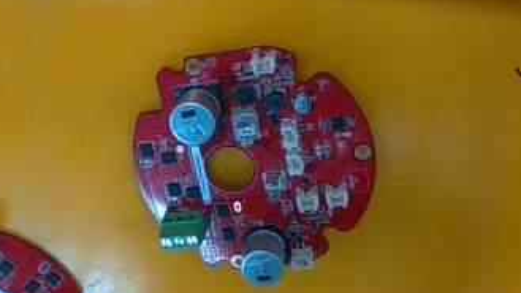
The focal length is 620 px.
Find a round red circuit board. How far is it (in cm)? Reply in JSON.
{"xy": [312, 157], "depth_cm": 23.1}
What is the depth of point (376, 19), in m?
0.228
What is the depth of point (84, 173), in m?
0.245
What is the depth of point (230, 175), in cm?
24.2
